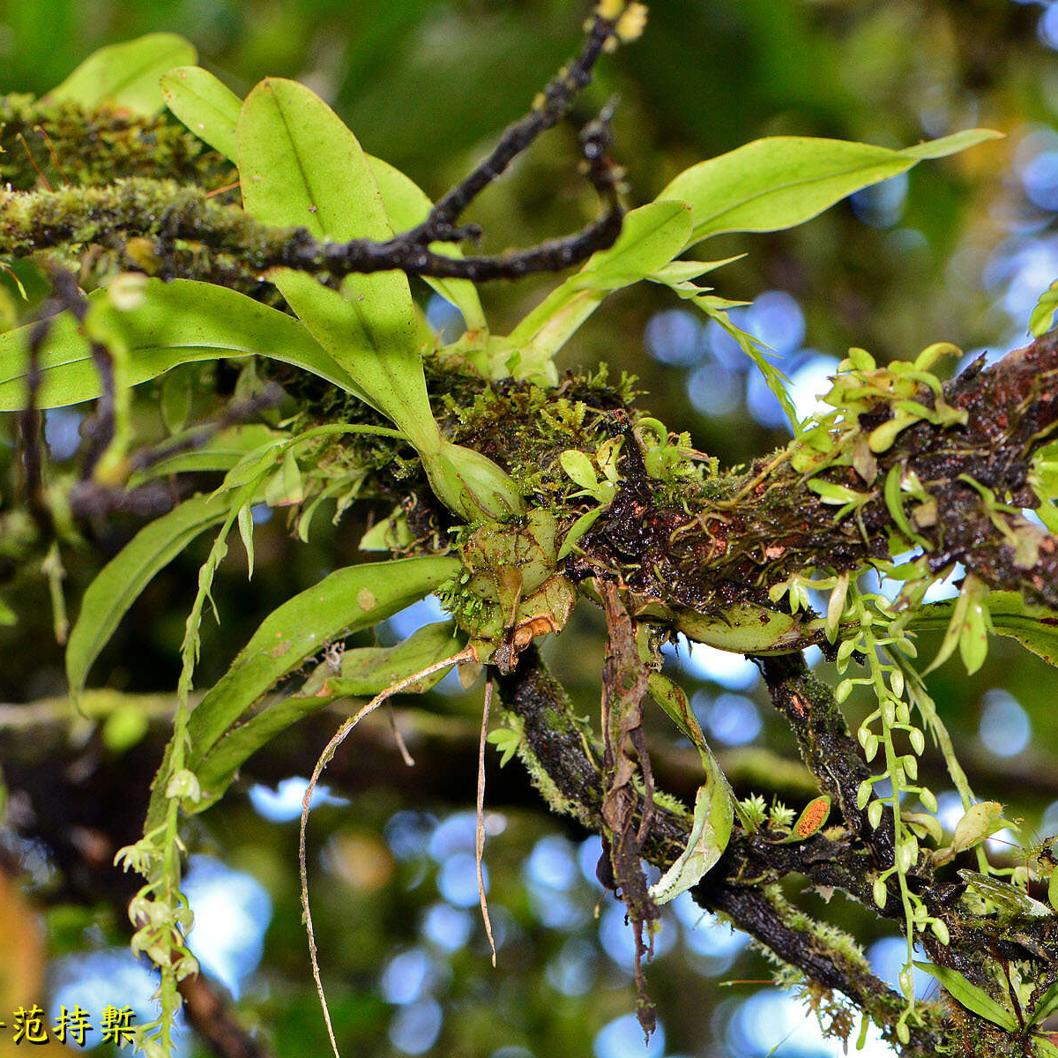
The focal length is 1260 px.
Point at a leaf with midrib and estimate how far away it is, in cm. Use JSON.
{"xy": [148, 347], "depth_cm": 22.1}
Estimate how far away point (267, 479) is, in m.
0.243
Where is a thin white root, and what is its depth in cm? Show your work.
Pixel: (481, 829)
Opposite edges: (487, 676), (489, 964)
Size in the image = sqrt((489 - 487)**2 + (964 - 676)**2) = 288 px
True size ~ 5.1 cm
Distance from the camera = focal length * true size / size in the image = 1260 * 5.1 / 288 = 22.3 cm
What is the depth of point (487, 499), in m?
0.220
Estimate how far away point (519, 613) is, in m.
0.219
